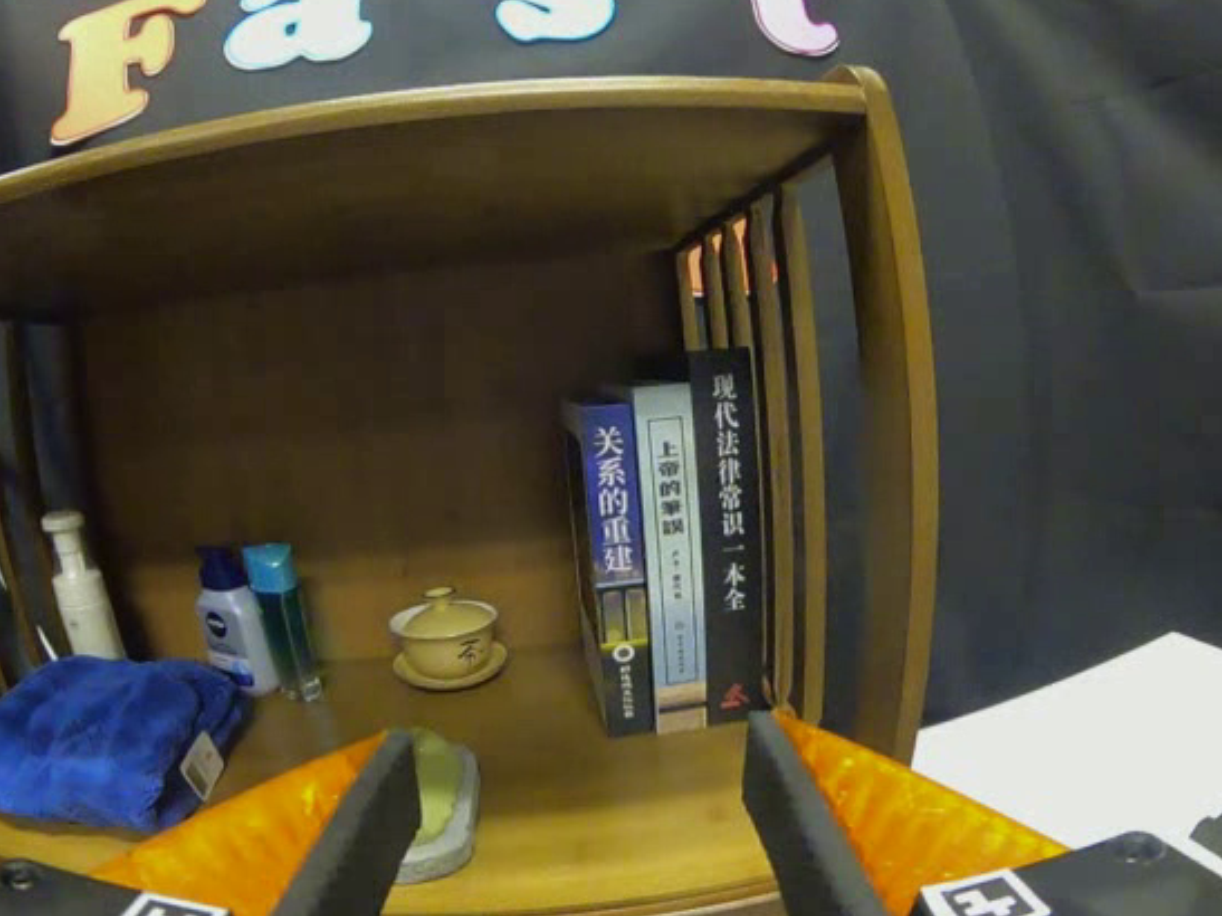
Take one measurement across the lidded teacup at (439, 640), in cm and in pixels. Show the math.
Real size ~ 8.9 cm
Opposite edges: (394, 640), (503, 640)
Apparent size = 503 - 394 = 109 px
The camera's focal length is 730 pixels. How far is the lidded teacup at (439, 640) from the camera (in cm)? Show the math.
Depth = focal length * real size / apparent size = 730 * 8.9 / 109 = 59.6 cm
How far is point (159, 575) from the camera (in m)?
0.627
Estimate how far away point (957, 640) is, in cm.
105.6
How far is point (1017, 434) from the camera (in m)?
1.029
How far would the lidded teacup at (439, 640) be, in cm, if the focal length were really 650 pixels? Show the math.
Depth = focal length * real size / apparent size = 650 * 8.9 / 109 = 53.1 cm
